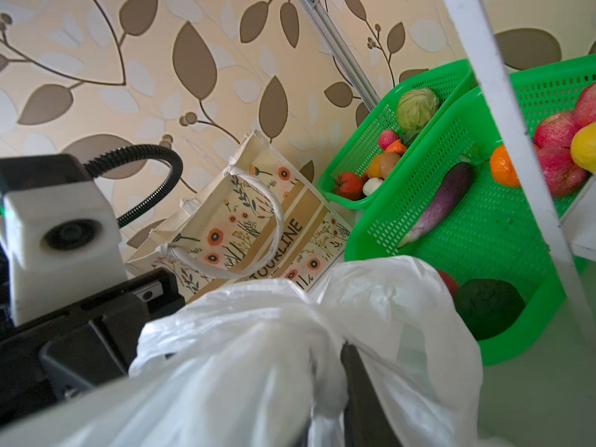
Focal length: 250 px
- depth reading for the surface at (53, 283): 15.0 cm
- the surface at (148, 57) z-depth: 60.5 cm
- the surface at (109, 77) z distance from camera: 59.4 cm
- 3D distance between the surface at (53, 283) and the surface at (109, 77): 62.1 cm
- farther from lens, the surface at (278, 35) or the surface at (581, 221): the surface at (278, 35)
